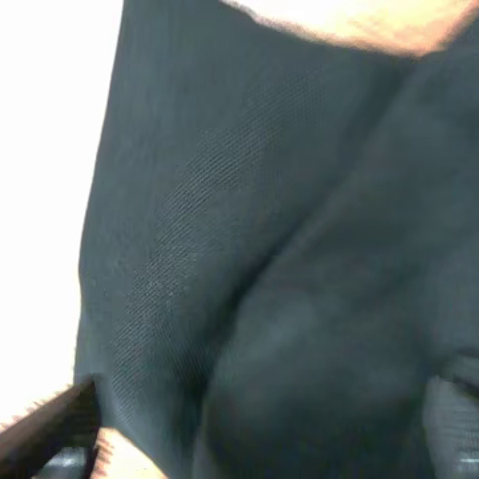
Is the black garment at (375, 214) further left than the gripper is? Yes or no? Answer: No
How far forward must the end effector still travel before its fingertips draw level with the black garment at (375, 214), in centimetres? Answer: Roughly 3.6 centimetres
